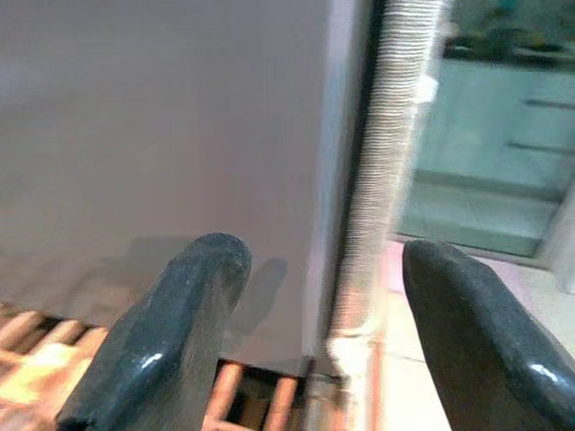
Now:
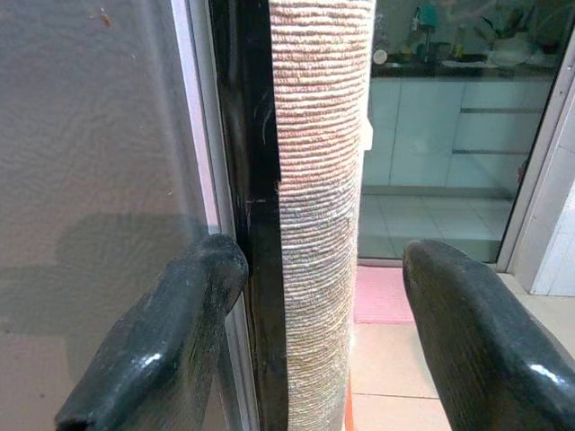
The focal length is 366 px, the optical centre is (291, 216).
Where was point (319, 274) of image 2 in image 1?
moved
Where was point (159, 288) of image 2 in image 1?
on the gripper
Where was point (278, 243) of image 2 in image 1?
moved
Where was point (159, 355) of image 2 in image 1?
on the gripper
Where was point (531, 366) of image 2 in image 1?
on the gripper
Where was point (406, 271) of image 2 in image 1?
on the gripper
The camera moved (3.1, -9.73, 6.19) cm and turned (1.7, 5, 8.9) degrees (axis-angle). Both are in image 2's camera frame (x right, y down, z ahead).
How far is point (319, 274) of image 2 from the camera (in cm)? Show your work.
Match in image 1: it moved, so can't triangulate
Depth ~ 10.8 cm
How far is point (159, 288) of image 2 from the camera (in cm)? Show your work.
Match in image 1: it moves with the camera, so can't triangulate
Depth ~ 6.9 cm
